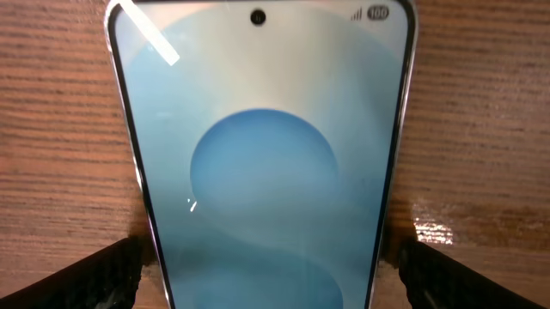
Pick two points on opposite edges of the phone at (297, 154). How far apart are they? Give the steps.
Actual size ≈ 7.6 cm
Edges: (134, 154), (395, 154)
Size in pixels = 395 - 134 = 261 px
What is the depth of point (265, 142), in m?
0.077
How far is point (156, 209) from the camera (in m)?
0.086
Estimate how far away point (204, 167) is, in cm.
8.0
